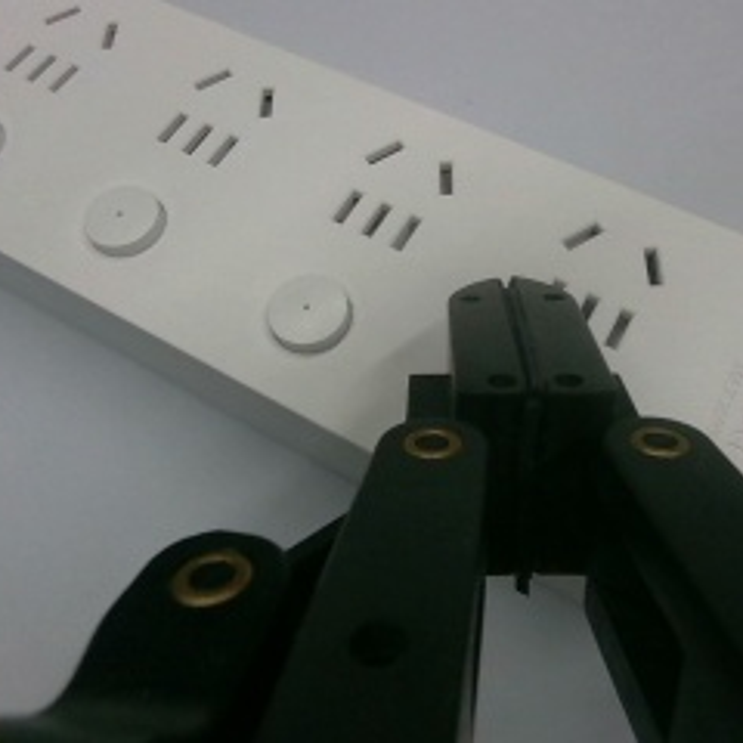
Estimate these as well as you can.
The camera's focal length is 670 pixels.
> Which half of a mirrored copy of this photo contains the white plastic four-socket power strip, right or left?
Right
> Which side of the image, left or right, is farther from the white plastic four-socket power strip?
Right
